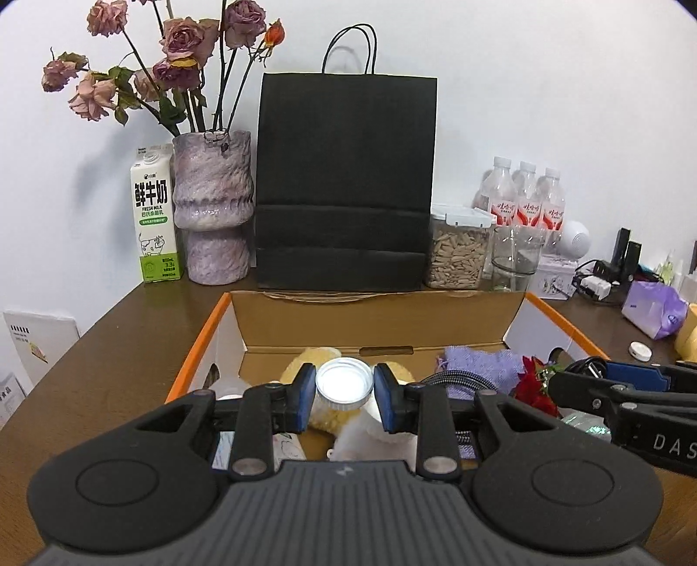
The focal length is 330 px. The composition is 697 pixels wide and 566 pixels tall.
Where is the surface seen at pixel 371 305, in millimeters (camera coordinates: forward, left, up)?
(327, -26, -15)

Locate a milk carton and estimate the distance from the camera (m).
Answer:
(155, 218), 0.464 m

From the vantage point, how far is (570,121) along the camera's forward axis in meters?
0.491

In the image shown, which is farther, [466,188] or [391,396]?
[466,188]

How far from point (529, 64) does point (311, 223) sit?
21.22 inches

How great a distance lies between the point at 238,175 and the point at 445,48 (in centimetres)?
43.2

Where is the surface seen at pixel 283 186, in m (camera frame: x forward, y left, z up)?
(0.445, 0.089, 0.151)

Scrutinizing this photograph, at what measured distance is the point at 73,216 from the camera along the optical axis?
1.772ft

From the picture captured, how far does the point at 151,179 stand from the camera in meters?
0.438

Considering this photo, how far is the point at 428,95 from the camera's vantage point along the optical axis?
0.386m

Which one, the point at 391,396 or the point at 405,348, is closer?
the point at 391,396

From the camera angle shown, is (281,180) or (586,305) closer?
(281,180)

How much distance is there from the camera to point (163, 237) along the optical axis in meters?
0.480

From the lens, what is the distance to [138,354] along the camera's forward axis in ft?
1.041

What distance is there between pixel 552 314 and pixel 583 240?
1.259ft

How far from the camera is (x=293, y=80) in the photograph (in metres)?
0.390

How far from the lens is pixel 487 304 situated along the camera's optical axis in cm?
33.9

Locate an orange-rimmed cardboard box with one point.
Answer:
(375,314)

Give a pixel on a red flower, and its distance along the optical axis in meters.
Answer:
(532, 383), 0.225 meters

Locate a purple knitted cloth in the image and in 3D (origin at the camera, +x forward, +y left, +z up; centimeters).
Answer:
(479,366), at (30.9, -13.8, -7.7)

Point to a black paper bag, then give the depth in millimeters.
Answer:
[344, 183], 445 millimeters

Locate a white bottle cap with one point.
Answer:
[344, 383]

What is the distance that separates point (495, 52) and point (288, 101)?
41.0 centimetres
